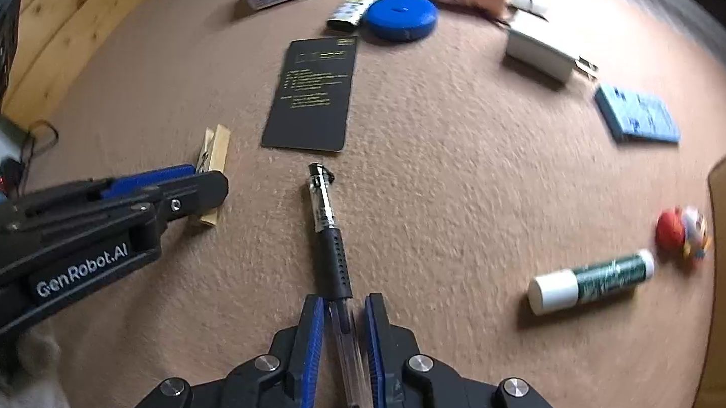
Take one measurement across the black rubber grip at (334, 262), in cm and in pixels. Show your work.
Actual size ≈ 3.0 cm
Edges: (332, 228), (338, 298)
Size in pixels = sqrt((338 - 332)^2 + (298 - 228)^2) = 70 px
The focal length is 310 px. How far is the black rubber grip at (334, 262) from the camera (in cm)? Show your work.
Distance = focal length * actual size / size in pixels = 310 * 3.0 / 70 = 13.3 cm
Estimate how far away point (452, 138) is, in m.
0.148
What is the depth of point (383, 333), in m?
0.093
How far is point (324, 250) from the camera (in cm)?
13.3
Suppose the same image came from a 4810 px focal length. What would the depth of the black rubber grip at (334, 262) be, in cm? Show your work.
Distance = focal length * actual size / size in pixels = 4810 * 3.0 / 70 = 206.1 cm
